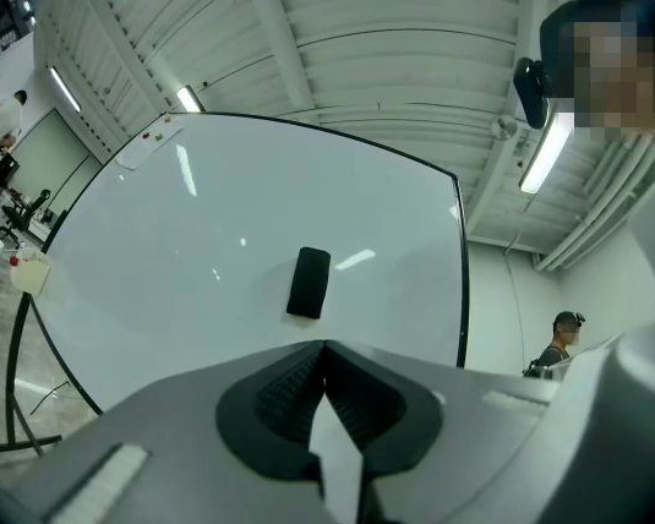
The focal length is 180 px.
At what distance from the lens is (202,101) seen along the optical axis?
1.306 meters

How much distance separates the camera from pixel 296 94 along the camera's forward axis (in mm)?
1067

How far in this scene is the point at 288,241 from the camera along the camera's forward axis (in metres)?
0.315

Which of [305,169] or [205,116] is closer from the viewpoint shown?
[305,169]

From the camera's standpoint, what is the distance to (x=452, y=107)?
80.2 cm

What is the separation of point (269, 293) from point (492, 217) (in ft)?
7.689

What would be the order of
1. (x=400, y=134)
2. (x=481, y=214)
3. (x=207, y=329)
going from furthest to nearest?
(x=481, y=214)
(x=400, y=134)
(x=207, y=329)

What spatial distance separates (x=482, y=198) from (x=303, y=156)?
5.734 feet

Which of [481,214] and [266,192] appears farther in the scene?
[481,214]

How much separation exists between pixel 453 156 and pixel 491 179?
14.68 inches

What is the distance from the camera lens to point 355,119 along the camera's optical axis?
1.273 metres

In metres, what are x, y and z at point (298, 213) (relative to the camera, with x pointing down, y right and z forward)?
(-0.092, -0.056, 0.339)

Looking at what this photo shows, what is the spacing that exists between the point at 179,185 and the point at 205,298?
0.932 ft

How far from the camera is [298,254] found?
308mm

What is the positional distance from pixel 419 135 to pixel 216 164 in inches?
60.39

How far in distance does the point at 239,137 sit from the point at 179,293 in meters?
0.422

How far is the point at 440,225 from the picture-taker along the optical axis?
36.9 cm

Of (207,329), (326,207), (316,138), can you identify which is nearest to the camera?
(207,329)

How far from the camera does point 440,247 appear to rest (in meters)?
0.347

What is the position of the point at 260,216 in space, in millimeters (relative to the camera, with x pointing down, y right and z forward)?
(-86, -126, 328)

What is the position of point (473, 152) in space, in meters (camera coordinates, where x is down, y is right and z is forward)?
(-0.898, 1.216, 1.155)

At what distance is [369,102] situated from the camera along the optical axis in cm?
112.1

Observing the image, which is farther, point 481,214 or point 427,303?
point 481,214
